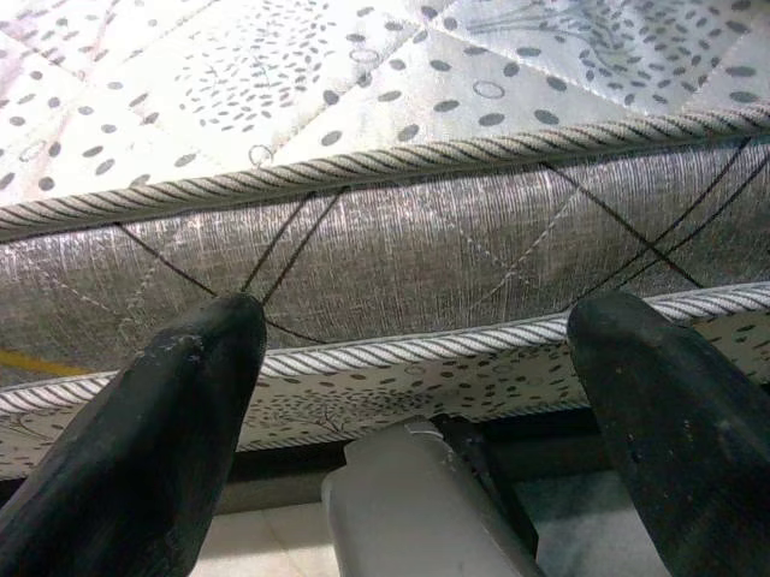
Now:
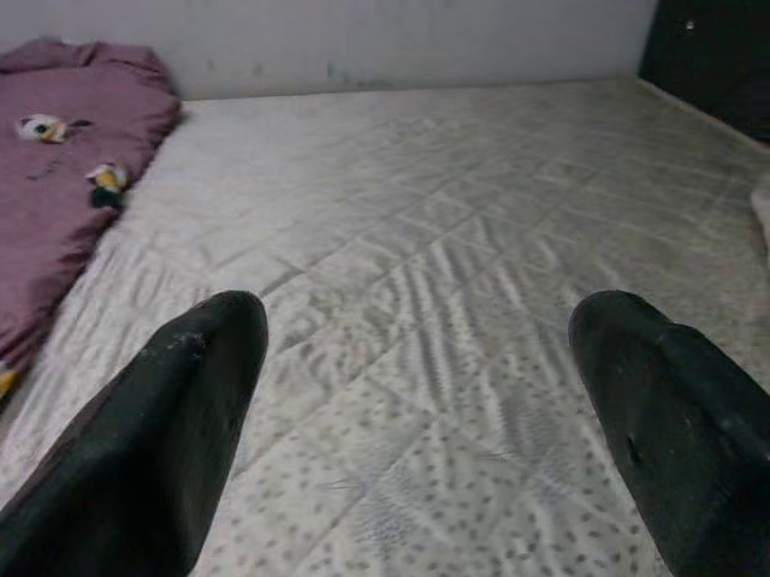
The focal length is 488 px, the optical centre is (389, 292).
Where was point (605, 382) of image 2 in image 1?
on the gripper
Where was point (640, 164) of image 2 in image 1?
out of view
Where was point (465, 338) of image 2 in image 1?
out of view
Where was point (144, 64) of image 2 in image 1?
out of view
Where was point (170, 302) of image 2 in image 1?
out of view
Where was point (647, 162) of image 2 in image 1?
out of view
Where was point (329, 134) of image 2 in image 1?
out of view
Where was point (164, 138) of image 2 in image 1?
out of view
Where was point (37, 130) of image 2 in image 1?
out of view
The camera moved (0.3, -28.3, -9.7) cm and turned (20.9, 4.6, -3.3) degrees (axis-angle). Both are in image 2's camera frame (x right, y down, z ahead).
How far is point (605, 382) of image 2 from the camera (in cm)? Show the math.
Match in image 1: it moves with the camera, so can't triangulate
Depth: about 8.8 cm
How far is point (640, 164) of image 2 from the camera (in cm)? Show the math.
Match in image 1: out of view, so can't triangulate
Depth: about 90.1 cm
